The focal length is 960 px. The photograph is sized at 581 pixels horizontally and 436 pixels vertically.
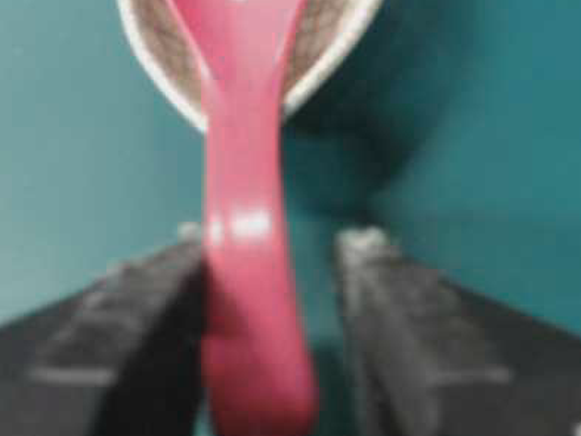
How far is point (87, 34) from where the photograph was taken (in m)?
0.24

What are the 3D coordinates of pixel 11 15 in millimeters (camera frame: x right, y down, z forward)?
(-74, -53, 252)

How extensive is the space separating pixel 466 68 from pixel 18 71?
11.1 centimetres

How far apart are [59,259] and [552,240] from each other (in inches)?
4.11

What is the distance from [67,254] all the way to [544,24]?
0.389ft

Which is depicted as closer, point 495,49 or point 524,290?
point 524,290

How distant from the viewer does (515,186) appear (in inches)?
7.78

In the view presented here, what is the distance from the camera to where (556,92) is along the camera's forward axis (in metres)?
0.21

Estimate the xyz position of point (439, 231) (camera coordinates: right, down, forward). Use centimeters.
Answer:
(3.0, 0.3, 19.6)

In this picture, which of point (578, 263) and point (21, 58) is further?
point (21, 58)

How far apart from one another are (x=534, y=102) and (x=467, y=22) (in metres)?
0.03

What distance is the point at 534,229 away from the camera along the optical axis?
19.2 centimetres

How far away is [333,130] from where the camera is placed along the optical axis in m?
0.21

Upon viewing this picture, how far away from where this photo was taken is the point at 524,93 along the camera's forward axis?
20.9 centimetres

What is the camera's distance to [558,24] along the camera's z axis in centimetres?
21.7

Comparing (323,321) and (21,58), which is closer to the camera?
(323,321)

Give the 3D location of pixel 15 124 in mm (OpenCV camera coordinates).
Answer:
(-67, -23, 233)

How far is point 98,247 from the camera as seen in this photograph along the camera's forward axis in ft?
0.69

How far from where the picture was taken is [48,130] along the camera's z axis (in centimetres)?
23.0

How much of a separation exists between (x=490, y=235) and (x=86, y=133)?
0.10 meters

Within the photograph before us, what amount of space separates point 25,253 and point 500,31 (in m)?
0.12
